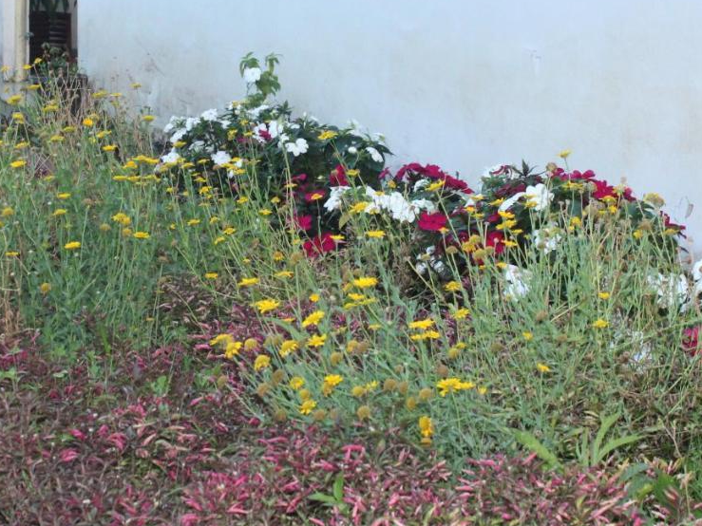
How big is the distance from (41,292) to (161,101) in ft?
12.3

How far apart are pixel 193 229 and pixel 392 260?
0.80 metres

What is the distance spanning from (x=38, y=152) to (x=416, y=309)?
8.71 ft

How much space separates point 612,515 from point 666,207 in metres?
2.25

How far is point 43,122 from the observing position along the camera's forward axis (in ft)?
21.2

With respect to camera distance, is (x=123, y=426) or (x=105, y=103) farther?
(x=105, y=103)

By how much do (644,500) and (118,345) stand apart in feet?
6.36

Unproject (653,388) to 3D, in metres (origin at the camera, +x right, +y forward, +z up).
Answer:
(0.79, 3.37, -0.33)

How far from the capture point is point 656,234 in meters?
3.88

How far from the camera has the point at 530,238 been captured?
4167 mm

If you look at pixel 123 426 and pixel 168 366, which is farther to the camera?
pixel 168 366

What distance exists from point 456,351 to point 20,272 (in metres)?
1.98

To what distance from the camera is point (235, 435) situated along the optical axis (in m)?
3.44

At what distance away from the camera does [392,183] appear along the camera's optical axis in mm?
5103

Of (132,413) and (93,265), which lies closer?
(132,413)

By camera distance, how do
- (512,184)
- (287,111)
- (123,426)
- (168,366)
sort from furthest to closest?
(287,111)
(512,184)
(168,366)
(123,426)

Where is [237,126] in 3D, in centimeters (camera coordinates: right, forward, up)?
(-54, 607, 65)

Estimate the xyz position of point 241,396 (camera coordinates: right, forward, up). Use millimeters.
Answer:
(-305, 3559, -373)

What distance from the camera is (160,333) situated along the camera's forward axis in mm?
4386

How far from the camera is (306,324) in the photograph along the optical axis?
3274mm

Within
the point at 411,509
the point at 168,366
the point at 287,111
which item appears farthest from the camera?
the point at 287,111

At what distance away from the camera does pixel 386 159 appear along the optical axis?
19.8 ft

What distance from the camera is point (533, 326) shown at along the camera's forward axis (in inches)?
135
